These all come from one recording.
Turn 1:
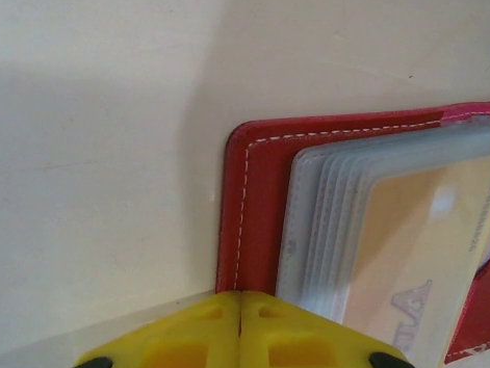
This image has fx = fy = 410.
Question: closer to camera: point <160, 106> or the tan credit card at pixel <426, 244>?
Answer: Point <160, 106>

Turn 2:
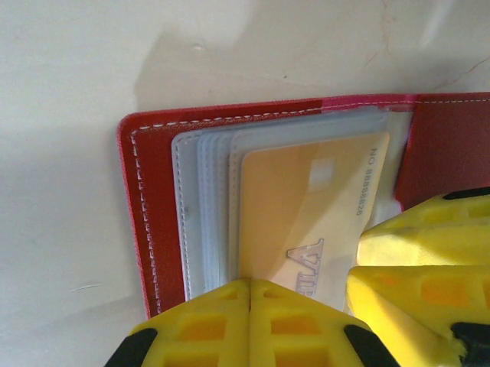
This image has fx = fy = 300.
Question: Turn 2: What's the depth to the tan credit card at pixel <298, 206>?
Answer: ~0.089 meters

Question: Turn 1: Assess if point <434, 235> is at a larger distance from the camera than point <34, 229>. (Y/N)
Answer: Y

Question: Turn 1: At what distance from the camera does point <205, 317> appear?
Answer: ~0.080 meters

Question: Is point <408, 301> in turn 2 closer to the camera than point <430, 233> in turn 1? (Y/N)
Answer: Y

